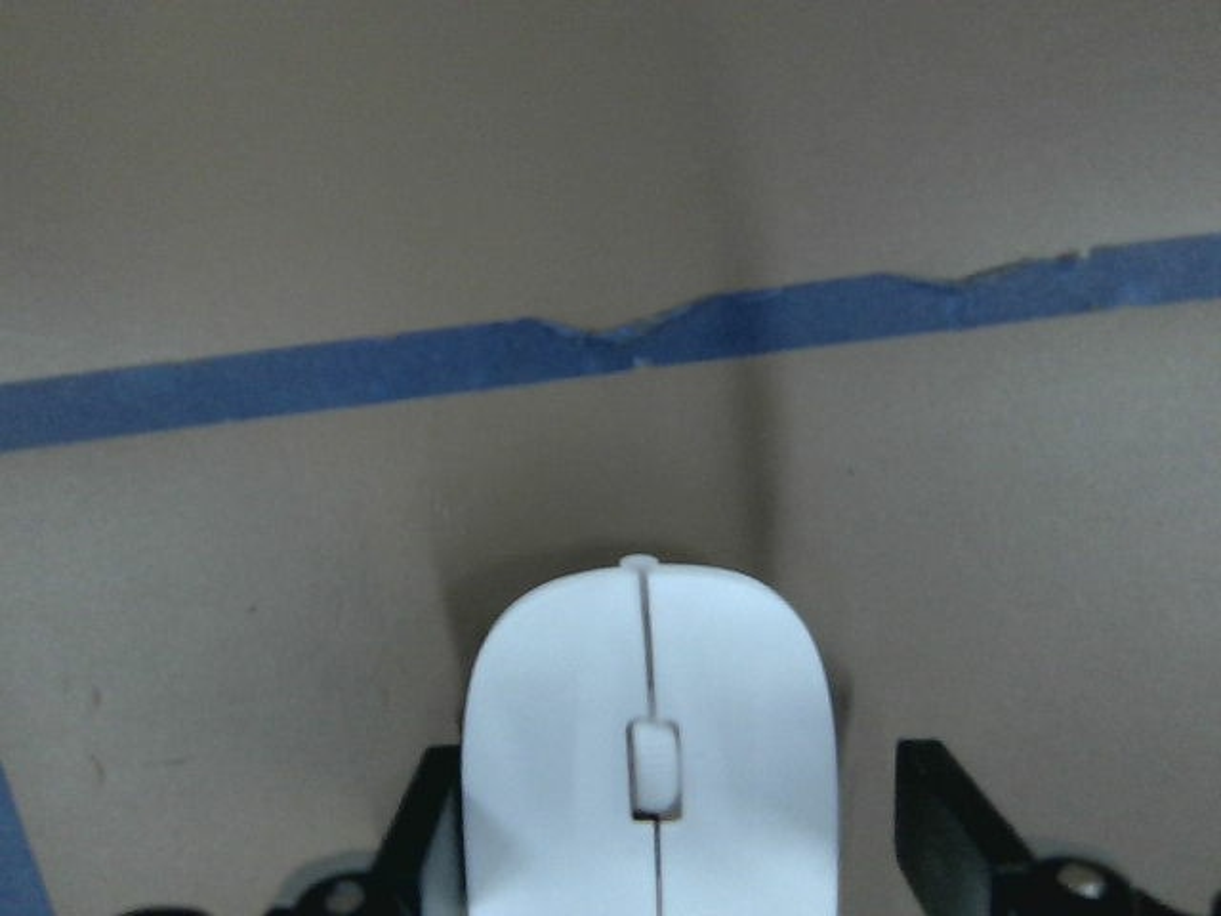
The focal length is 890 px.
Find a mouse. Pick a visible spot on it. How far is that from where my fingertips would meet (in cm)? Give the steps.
Where the fingertips would meet: pixel (679, 777), depth: about 16.0 cm
Mouse: pixel (651, 724), depth: about 13.3 cm
Forward = object depth - fingertip depth = 13.3 - 16.0 = -2.7 cm
Right of the fingertips: about -0.6 cm
Down from the fingertips: about -1.8 cm
Total distance = sqrt(forward^2 + right^2 + down^2) = sqrt((-2.7)^2 + (-0.6)^2 + (-1.8)^2) = 3.3 cm
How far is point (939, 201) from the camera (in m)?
0.13
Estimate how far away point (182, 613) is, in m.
0.14
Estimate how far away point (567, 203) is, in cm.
13.0
